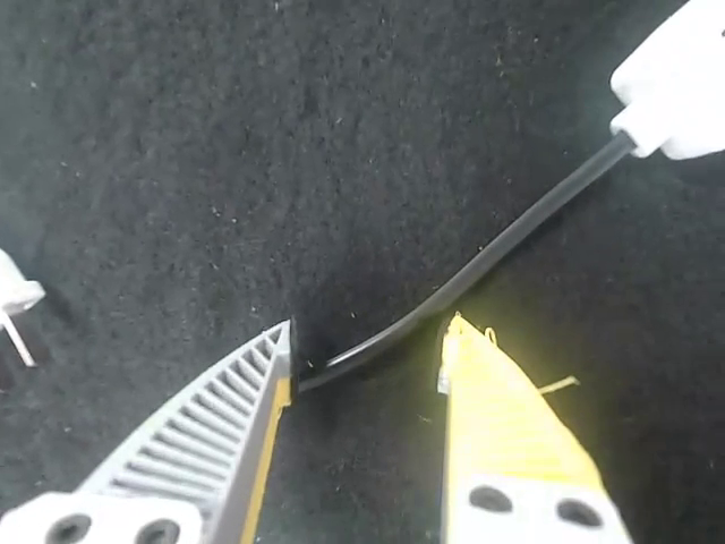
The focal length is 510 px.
How far would I have to move to get from point <324, 85> to point <348, 527> in a straight line? I need it in cm. Tell me briefly.
Answer:
The straight-line distance between point <324, 85> and point <348, 527> is 11.1cm.
how far point <34, 222> from point <162, 451>
I need it in cm. Tell me briefly.
Answer:
Taking depth into account, point <34, 222> and point <162, 451> are 7.9cm apart.
Which one is closer to the lens, point <162, 451> or point <408, 245>, in this image? Tell me briefly.
Answer:
Between point <408, 245> and point <162, 451>, the nearer to the camera turns out to be point <162, 451>.
Can you estimate how far point <426, 98> is from point <408, 245>? I need it in cm. Tell me briefly.
Answer:
Point <408, 245> and point <426, 98> sit about 3.7cm from each other.
